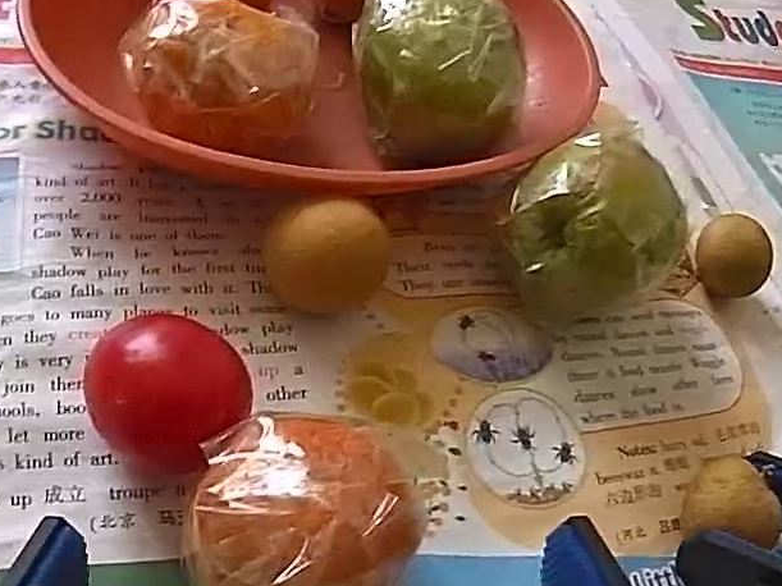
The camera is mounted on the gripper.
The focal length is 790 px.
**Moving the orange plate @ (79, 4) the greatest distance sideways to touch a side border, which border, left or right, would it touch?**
right

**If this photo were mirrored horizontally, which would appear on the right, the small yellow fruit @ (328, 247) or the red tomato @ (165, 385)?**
the red tomato

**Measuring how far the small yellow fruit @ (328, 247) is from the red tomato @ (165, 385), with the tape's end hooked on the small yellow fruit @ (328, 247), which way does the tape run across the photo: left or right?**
left

